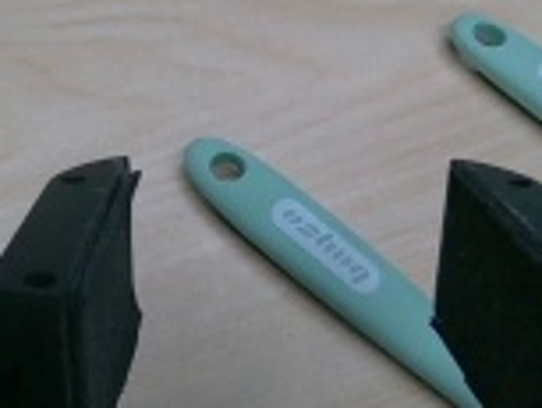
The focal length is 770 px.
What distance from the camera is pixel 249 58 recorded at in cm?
17.5

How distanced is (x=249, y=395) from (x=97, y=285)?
2.39 inches

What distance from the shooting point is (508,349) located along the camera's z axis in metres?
0.09

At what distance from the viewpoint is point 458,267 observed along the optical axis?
0.10m

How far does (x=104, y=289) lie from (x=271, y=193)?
6.6 centimetres

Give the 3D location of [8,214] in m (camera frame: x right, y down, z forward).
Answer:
(-0.050, 0.002, 0.143)

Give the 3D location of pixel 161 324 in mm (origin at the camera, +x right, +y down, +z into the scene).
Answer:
(-20, 22, 139)

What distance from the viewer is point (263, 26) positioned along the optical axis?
0.18m

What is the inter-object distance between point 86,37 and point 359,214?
0.07 m

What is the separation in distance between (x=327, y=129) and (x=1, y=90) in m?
0.07

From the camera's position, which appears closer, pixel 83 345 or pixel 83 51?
pixel 83 345

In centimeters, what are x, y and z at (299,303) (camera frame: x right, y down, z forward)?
(0.5, 1.9, 14.8)

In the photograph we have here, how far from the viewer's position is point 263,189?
0.492 feet

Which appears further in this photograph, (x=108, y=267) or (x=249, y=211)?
(x=249, y=211)

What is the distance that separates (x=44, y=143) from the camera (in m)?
0.15

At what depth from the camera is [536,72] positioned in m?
0.18

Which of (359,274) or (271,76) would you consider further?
(271,76)

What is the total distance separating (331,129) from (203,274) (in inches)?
1.81

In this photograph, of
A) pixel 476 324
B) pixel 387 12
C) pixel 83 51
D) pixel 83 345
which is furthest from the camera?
pixel 387 12

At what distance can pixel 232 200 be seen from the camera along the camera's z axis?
14.9 cm

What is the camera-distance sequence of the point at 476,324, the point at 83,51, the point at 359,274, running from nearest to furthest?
the point at 476,324 → the point at 359,274 → the point at 83,51

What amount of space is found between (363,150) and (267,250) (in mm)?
36

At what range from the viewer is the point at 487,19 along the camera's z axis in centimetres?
18.7
